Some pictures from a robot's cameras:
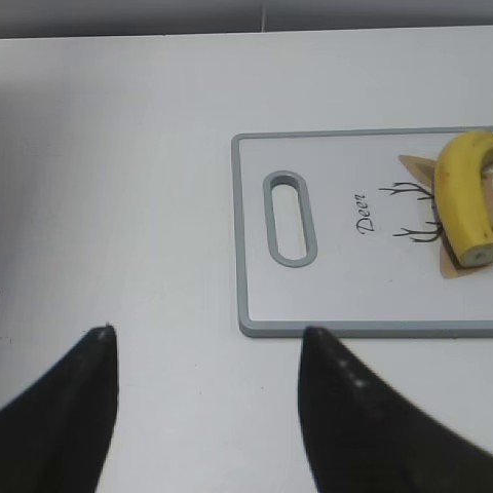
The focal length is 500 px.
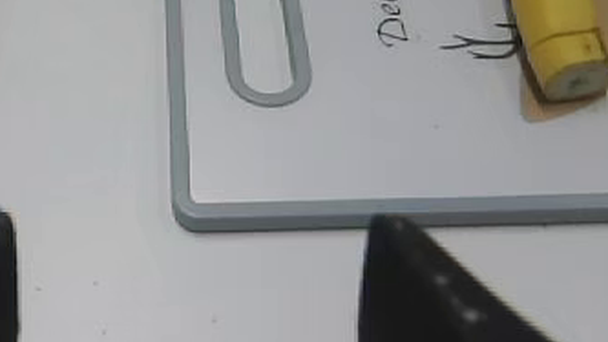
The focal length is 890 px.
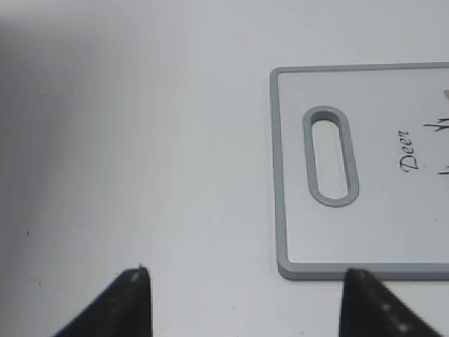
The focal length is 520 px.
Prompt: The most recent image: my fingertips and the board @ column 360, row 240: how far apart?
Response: ~29.2 centimeters

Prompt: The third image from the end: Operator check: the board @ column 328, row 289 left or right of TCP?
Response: right

